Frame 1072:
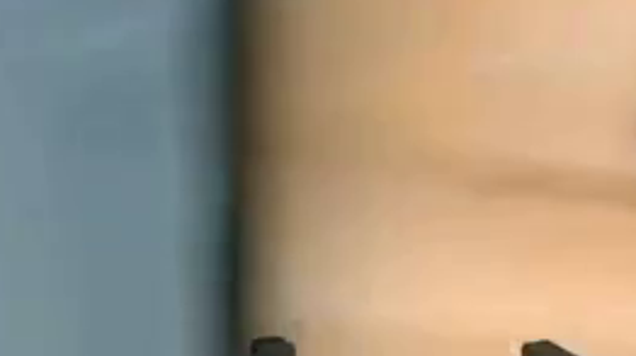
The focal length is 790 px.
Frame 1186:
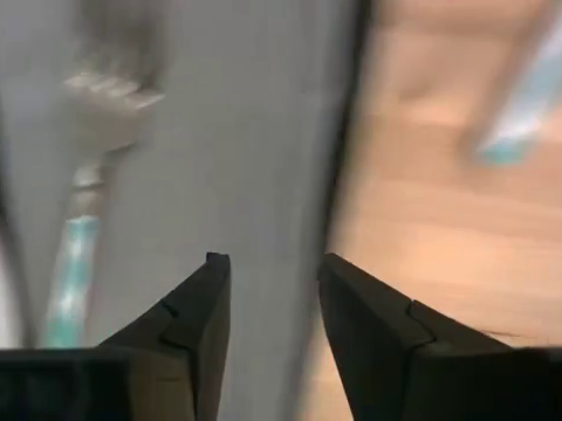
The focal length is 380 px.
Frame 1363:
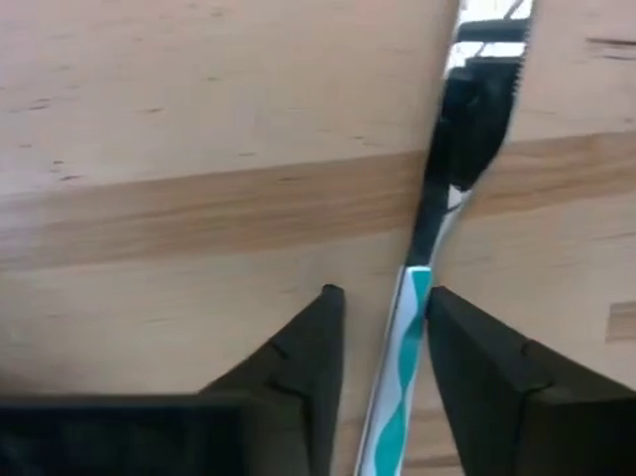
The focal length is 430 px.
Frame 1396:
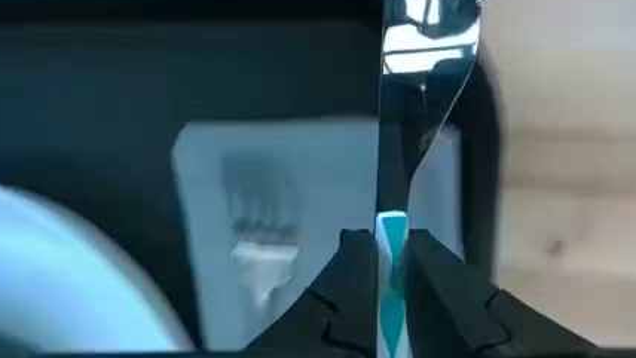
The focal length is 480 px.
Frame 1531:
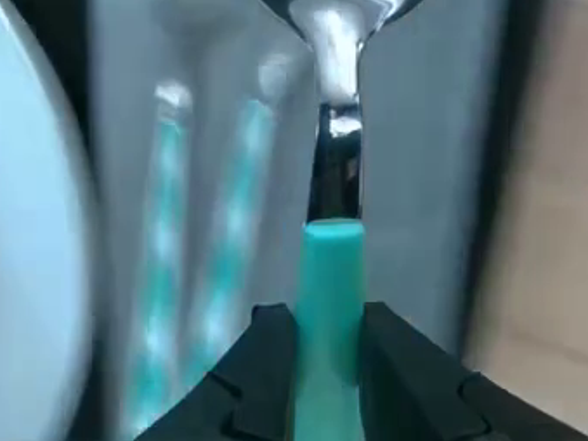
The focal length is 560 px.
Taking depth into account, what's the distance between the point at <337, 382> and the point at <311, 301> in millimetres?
~15 mm

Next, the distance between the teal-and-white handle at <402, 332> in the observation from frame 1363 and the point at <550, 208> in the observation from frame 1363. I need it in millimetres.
~43 mm

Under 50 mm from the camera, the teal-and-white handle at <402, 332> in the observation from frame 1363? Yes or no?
no

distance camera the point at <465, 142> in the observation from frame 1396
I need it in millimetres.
~163 mm

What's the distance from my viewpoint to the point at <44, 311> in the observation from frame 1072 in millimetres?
~188 mm

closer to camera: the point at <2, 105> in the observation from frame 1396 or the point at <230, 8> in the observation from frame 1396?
the point at <230, 8> in the observation from frame 1396

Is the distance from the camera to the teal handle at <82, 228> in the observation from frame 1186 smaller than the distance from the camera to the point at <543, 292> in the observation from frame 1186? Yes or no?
yes

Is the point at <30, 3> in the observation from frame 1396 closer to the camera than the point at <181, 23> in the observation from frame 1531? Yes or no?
no

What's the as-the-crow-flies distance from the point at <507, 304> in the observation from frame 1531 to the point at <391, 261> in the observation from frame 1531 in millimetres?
~37 mm

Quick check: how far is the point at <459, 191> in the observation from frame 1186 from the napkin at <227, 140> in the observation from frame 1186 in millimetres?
~101 mm

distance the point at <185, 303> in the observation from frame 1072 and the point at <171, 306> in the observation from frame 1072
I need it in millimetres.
~4 mm

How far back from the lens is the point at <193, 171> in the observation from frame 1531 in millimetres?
~177 mm

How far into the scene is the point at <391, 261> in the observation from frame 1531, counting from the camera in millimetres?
~158 mm

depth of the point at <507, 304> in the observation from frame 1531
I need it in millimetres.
~163 mm

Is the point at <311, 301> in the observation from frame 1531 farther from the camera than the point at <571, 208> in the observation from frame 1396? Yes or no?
no

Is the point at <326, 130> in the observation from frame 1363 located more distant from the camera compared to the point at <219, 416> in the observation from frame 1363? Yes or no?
yes

